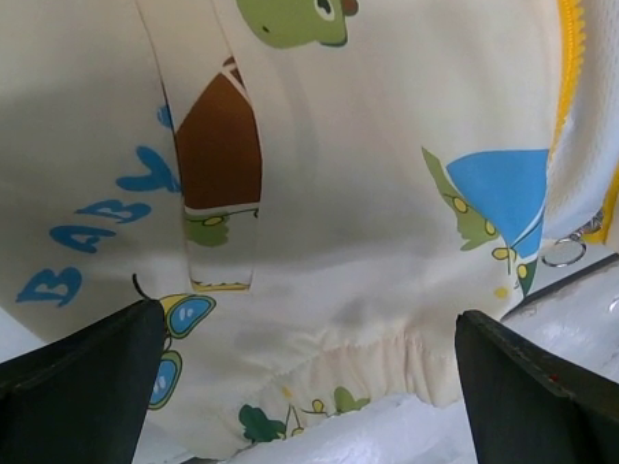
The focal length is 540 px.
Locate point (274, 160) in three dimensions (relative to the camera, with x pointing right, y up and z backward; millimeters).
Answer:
(-8, 17, -133)

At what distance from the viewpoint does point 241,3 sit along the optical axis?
117 mm

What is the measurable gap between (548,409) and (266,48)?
3.65 inches

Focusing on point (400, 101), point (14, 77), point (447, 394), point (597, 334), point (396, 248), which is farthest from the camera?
point (597, 334)

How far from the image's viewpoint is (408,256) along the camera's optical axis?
0.549 ft

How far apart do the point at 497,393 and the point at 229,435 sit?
0.386 feet

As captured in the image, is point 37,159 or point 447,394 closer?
point 37,159

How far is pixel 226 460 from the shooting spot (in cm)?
23.3

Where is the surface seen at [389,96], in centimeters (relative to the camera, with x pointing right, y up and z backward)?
(2.1, 3.4, -13.8)

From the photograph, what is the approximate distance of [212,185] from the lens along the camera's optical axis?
0.434 ft

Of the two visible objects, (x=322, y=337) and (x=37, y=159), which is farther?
(x=322, y=337)

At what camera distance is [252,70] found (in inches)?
4.82

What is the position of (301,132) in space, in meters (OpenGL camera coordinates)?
(-0.002, 0.024, -0.132)

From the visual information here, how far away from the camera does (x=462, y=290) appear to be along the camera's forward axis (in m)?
0.176

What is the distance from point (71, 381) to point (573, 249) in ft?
0.879

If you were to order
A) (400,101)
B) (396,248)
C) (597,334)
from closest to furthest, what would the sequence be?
(400,101) → (396,248) → (597,334)

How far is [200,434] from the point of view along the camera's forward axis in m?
0.189

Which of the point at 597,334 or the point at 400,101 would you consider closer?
the point at 400,101

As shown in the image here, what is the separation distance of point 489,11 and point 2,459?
0.460ft

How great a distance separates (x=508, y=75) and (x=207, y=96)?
8.2 centimetres

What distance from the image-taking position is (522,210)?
0.168m

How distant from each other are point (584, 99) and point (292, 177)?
99 millimetres

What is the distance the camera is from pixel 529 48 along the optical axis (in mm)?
145
